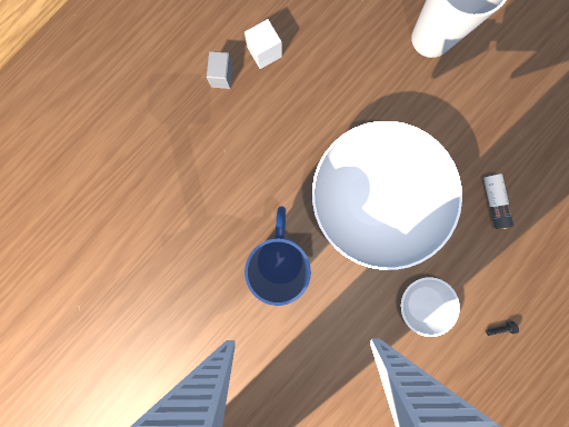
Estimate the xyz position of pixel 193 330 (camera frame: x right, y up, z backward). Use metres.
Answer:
(-0.121, -0.156, -0.414)

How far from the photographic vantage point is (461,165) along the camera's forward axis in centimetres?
42.4

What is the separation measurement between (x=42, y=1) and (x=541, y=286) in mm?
772

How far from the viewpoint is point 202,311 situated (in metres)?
0.416

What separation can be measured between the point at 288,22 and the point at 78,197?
37.9 centimetres

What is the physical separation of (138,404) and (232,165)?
1.118 feet

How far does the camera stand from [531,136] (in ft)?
1.397

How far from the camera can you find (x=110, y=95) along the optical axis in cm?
43.3

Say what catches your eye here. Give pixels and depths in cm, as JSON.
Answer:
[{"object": "cube", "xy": [263, 43], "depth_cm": 39.9}, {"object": "mug", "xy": [278, 268], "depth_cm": 41.4}, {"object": "bolt", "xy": [506, 328], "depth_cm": 40.1}, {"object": "bowl", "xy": [387, 195], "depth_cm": 41.9}, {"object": "cup", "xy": [449, 23], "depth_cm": 35.5}, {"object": "battery", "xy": [498, 201], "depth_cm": 40.2}]

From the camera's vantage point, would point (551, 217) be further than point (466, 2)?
Yes

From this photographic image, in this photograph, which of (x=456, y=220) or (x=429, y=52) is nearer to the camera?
(x=456, y=220)

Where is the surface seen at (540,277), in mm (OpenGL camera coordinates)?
(343, -85, -415)

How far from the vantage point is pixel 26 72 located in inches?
17.15

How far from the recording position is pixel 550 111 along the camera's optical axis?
0.428 metres

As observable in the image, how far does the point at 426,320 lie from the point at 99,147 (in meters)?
0.500

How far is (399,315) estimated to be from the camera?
414 millimetres

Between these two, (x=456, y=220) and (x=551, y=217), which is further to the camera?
(x=551, y=217)

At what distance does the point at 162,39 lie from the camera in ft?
1.434
